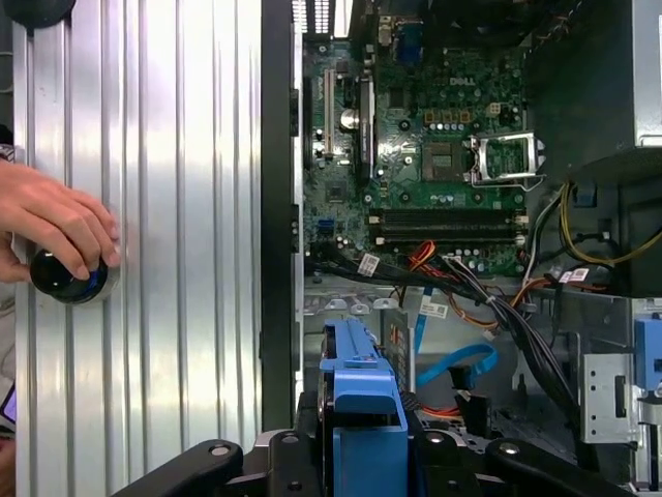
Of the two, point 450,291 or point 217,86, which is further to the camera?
point 217,86

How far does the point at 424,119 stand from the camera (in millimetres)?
419

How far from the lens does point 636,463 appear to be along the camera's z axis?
0.281m

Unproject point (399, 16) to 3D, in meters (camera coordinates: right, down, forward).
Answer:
(0.067, -0.224, 0.385)

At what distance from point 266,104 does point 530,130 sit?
274 millimetres

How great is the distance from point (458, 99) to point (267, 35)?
0.782ft

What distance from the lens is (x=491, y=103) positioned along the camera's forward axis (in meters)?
0.423

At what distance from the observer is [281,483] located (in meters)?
0.088

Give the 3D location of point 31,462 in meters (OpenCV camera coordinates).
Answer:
(-0.313, 0.221, 0.428)

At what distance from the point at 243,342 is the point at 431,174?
26.3cm

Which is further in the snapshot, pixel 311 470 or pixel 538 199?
pixel 538 199

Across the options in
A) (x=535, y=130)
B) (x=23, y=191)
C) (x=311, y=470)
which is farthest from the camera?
(x=535, y=130)

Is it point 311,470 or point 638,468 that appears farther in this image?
point 638,468

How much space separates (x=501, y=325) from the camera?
1.175 feet

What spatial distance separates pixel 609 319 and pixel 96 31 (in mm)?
557

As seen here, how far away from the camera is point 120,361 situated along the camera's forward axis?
1.413 feet

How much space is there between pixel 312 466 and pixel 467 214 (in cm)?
35.9

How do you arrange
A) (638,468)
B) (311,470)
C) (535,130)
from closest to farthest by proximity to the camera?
1. (311,470)
2. (638,468)
3. (535,130)

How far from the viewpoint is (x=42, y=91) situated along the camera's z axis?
436mm

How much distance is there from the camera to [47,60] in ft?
1.436

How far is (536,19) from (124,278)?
459mm

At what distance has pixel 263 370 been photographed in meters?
0.258

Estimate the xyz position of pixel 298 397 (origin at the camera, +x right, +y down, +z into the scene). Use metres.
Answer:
(-0.019, 0.092, 0.263)
